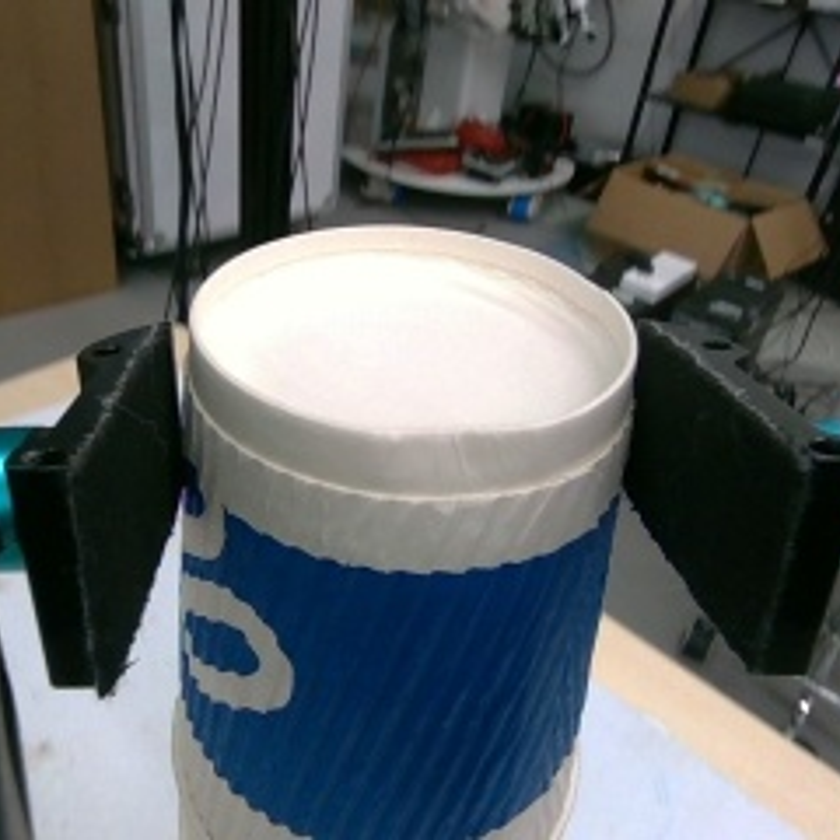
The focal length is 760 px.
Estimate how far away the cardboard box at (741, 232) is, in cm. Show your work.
Physical span ≈ 71.0 cm
Edges: (604, 193), (819, 255)
Span in pixels = √((819 - 604)² + (255 - 193)²) = 224 px
Distance = focal length × physical span / span in pixels = 760 × 71.0 / 224 = 240.9 cm
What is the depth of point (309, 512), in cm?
8.2
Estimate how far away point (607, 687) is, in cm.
51.1
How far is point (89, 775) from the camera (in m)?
0.44
